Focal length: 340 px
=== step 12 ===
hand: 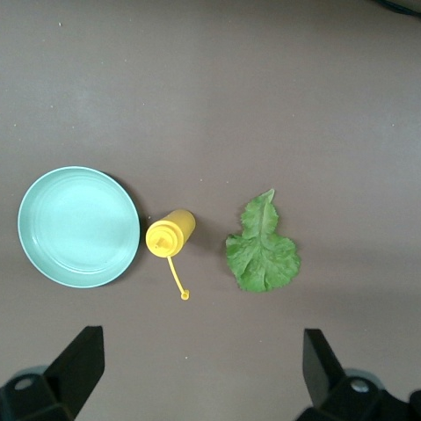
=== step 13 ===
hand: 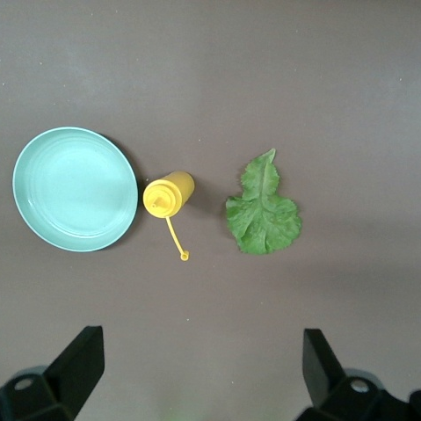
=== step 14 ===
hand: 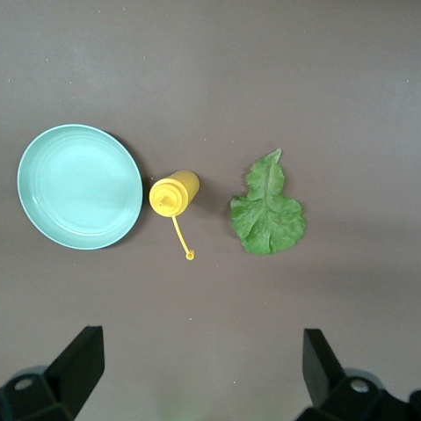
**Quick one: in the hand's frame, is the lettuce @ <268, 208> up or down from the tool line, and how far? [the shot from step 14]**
up by 21 mm

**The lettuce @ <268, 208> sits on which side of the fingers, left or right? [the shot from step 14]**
right

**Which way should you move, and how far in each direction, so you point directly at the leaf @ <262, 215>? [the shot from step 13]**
right by 68 mm; up by 10 mm

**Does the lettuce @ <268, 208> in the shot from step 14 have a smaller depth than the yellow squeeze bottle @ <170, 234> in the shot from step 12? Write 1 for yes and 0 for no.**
0

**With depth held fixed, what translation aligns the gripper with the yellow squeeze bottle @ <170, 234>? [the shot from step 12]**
left by 57 mm; up by 4 mm

